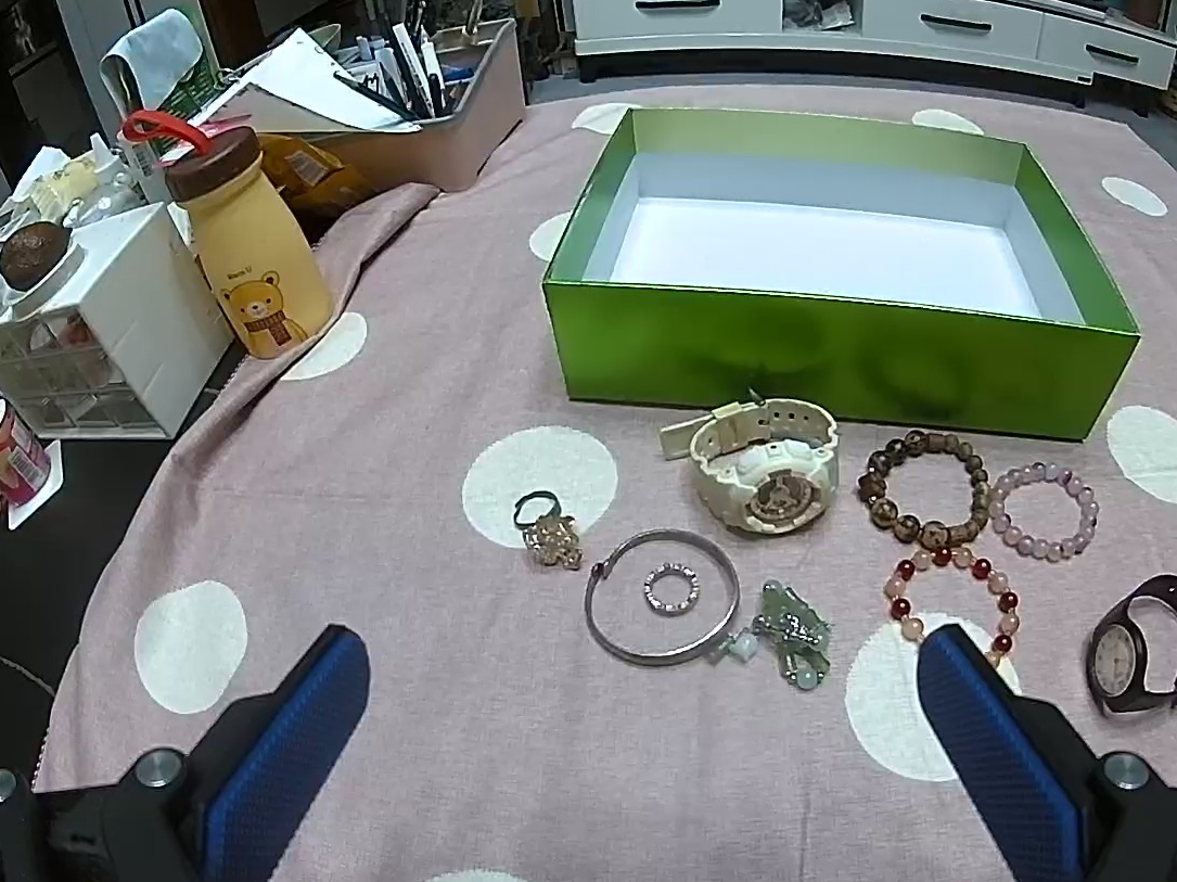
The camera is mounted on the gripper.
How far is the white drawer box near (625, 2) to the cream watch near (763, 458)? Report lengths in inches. 71.9 inches
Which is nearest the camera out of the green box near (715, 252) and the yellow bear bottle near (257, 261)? the yellow bear bottle
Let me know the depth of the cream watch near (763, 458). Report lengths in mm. 254 millimetres
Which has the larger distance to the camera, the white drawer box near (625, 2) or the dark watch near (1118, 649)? the white drawer box
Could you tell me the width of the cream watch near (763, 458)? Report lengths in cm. 5.8 centimetres
